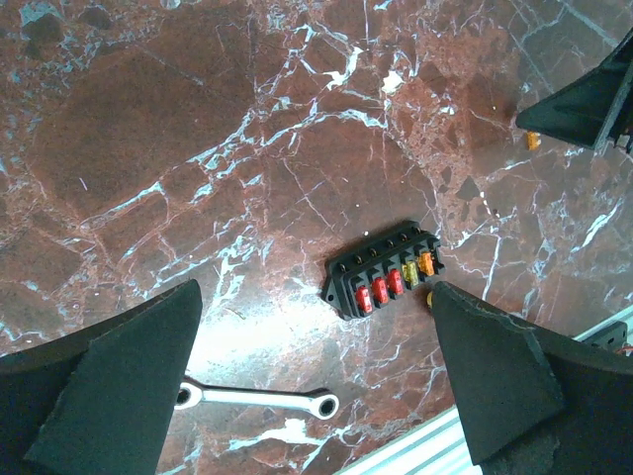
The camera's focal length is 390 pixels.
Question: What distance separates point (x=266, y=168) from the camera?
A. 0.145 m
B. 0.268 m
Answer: B

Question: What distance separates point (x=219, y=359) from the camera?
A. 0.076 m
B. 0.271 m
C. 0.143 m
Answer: B

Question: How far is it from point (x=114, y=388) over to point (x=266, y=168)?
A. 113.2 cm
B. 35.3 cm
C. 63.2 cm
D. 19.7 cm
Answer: D

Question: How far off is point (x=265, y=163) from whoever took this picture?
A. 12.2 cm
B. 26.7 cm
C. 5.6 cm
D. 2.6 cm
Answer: B

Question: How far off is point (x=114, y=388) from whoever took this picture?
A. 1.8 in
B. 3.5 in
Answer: B

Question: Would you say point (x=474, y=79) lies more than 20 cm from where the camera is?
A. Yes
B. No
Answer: A

